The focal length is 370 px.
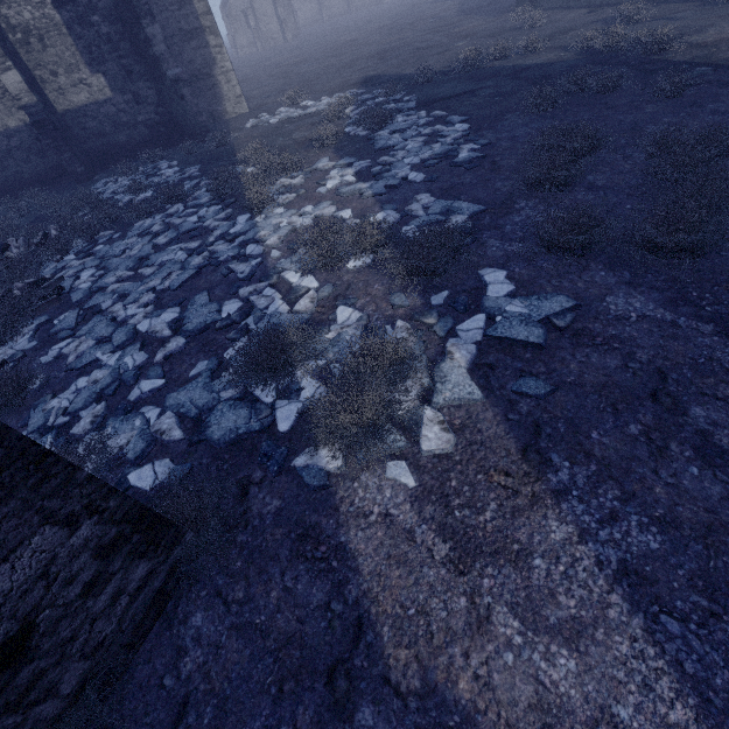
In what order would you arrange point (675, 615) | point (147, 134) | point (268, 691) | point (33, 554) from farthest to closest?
point (147, 134)
point (268, 691)
point (675, 615)
point (33, 554)

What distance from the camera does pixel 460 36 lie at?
19071 mm

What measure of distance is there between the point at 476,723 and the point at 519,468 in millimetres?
1653

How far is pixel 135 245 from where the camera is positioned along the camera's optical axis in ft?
28.1

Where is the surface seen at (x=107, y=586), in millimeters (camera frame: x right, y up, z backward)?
(-1707, -1476, -2485)

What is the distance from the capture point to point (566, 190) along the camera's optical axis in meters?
6.00

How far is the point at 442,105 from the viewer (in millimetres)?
11050

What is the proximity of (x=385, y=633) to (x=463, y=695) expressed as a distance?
1.83 feet

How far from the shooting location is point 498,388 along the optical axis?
366 cm

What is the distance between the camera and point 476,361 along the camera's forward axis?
3972 millimetres

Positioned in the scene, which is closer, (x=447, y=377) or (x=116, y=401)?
(x=447, y=377)

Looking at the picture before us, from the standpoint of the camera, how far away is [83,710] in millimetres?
2333

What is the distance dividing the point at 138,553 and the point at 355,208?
21.8ft

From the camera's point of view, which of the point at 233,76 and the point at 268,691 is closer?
the point at 268,691

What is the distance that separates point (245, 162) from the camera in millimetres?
11677

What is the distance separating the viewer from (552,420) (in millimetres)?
3300

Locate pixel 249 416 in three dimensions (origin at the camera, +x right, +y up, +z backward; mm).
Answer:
(-1250, -571, -4048)

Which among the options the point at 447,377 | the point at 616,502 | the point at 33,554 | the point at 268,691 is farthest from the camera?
the point at 447,377

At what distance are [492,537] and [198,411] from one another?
3.35 m

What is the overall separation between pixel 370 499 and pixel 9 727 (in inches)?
97.3

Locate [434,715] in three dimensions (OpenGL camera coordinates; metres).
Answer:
(0.41, -2.06, -2.18)

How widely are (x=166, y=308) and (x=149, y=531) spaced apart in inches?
180
